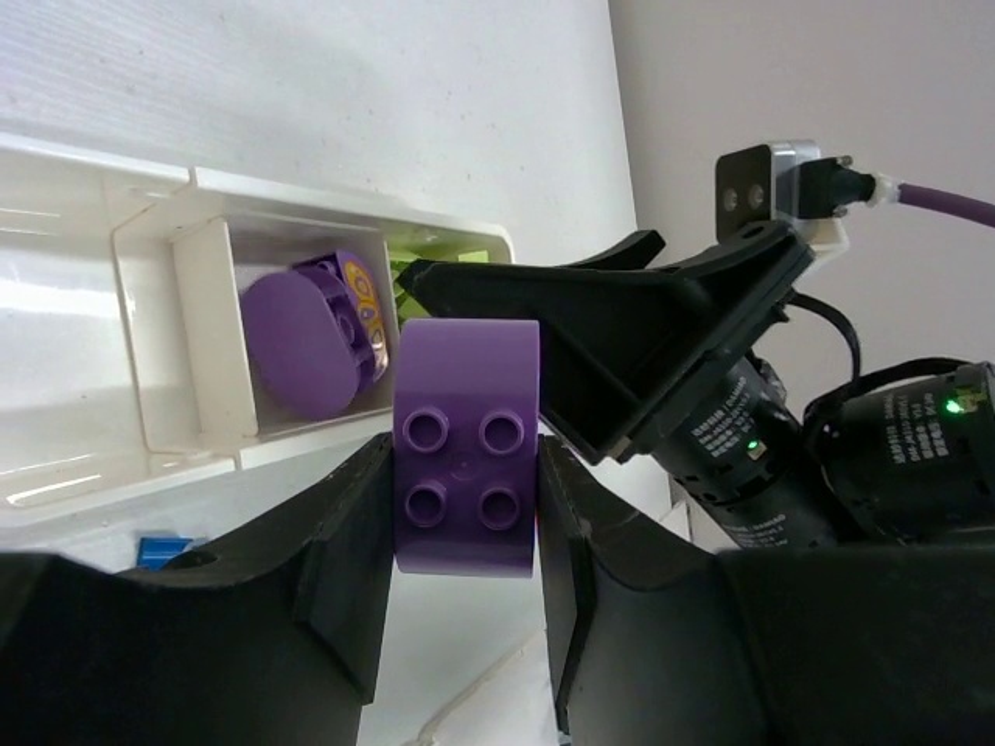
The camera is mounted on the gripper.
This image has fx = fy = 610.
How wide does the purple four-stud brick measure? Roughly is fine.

3 cm or so.

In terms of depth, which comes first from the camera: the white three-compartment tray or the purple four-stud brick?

It's the purple four-stud brick.

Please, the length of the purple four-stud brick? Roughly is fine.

6 cm or so.

